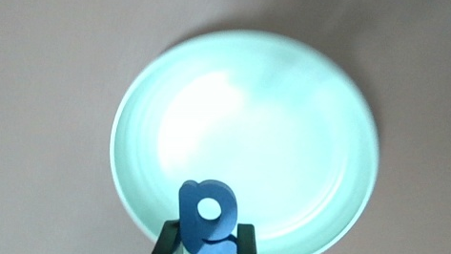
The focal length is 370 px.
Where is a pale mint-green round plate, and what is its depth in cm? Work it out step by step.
Location: (246, 110)
Opposite edges: (116, 119), (376, 166)
Apparent size = sqrt((376 - 116)^2 + (166 - 119)^2) = 264 px
Actual size ≈ 19.4 cm
Distance = focal length * actual size / apparent size = 370 * 19.4 / 264 = 27.2 cm
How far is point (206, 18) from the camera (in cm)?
26.6
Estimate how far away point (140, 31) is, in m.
0.273
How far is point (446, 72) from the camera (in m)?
0.265
